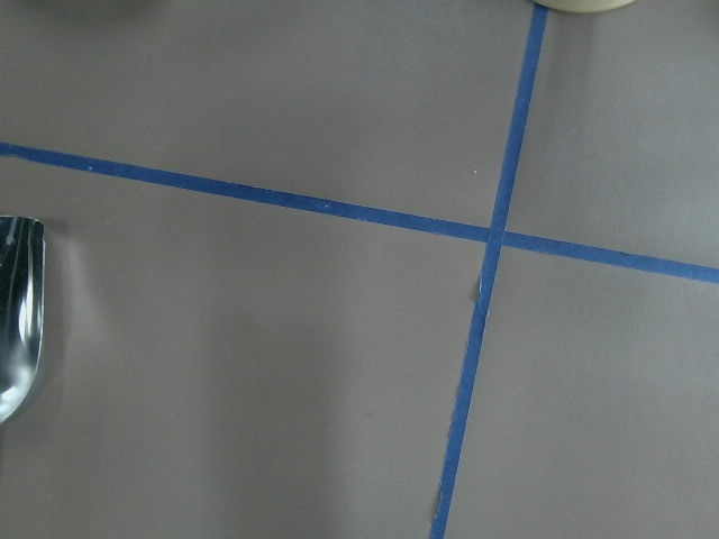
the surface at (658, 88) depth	34.9 centimeters
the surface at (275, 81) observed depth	35.9 centimeters
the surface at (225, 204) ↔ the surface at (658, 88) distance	30.6 centimeters
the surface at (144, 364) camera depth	37.1 centimeters
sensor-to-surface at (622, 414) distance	35.9 centimeters
